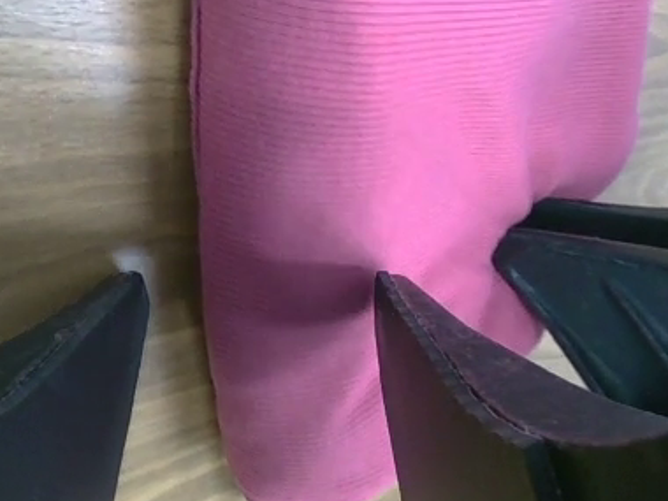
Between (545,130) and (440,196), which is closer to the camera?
(440,196)

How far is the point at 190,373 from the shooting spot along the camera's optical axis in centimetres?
17.5

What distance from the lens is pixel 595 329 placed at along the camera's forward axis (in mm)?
214

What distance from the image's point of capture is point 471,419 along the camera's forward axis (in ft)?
0.245

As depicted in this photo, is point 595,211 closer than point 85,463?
No

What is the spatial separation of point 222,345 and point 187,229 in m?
0.028

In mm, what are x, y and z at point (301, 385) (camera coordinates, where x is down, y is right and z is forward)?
(32, -8, 167)

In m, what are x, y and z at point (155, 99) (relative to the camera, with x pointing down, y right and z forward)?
(-0.031, -0.037, 0.138)

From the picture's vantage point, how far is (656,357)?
205mm

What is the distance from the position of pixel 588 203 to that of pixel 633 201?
0.387 ft

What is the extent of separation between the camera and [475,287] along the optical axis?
216 mm

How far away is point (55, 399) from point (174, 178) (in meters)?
0.069

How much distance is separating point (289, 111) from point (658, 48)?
0.225 metres

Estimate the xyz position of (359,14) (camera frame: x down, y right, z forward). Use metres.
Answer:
(-0.045, 0.005, 0.129)

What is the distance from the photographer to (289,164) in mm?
137

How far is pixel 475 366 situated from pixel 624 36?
0.547 ft

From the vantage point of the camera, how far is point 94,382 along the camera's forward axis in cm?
10.7

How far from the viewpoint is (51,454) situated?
88 mm

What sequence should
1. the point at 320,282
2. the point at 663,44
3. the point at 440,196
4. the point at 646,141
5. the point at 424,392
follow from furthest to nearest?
the point at 646,141 → the point at 663,44 → the point at 440,196 → the point at 320,282 → the point at 424,392

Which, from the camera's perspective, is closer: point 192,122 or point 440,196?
point 192,122

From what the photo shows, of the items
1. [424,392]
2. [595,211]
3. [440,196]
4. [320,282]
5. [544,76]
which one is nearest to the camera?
[424,392]

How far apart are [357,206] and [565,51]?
0.305 feet

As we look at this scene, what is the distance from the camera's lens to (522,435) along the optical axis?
64 mm
